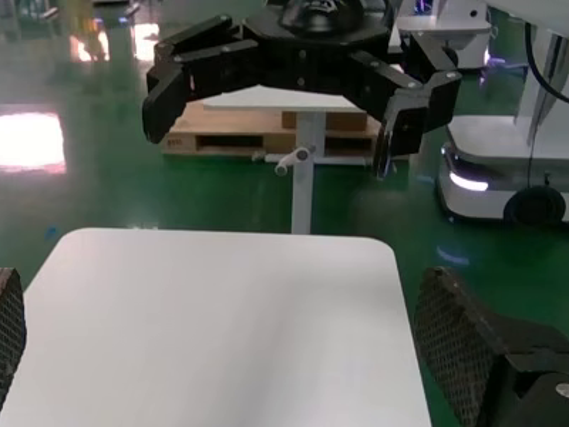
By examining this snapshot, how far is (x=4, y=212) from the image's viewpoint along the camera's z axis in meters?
2.073

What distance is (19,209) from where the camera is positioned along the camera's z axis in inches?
82.52

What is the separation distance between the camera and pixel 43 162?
238.7cm

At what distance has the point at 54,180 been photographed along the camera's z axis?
2.291 m
